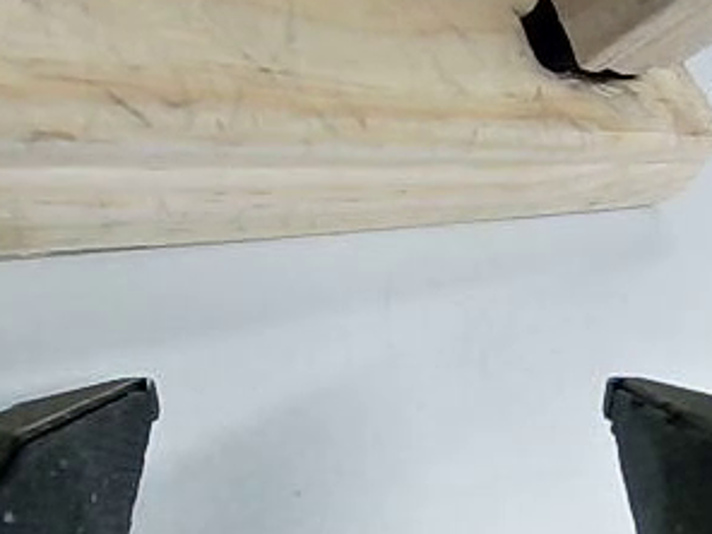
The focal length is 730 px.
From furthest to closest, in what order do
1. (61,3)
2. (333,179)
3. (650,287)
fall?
(650,287), (333,179), (61,3)

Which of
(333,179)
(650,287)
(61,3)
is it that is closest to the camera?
(61,3)

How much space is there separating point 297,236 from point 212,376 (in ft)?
0.11

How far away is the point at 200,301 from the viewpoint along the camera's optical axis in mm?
121

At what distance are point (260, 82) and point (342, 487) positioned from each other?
0.06 metres

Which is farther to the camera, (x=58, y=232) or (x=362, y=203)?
(x=362, y=203)

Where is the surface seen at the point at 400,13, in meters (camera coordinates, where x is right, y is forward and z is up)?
(0.008, 0.141, 0.046)

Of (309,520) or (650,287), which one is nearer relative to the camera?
(309,520)

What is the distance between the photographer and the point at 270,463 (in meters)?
0.11

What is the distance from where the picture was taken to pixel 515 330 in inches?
6.18

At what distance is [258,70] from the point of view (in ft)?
0.37

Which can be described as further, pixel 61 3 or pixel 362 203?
pixel 362 203

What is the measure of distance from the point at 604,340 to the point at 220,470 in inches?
4.02

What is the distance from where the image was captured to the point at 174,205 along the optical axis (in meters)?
0.11

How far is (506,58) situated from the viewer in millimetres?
154

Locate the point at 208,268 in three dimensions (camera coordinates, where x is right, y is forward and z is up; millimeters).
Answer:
(-25, 125, -1)

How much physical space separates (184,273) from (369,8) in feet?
0.19

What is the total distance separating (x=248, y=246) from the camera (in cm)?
13.2

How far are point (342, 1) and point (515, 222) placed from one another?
0.07 m

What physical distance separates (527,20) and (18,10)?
0.11 metres

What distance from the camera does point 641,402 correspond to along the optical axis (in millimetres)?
91

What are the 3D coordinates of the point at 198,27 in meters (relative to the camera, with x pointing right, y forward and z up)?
(-0.022, 0.110, 0.033)

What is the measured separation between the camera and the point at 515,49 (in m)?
0.16
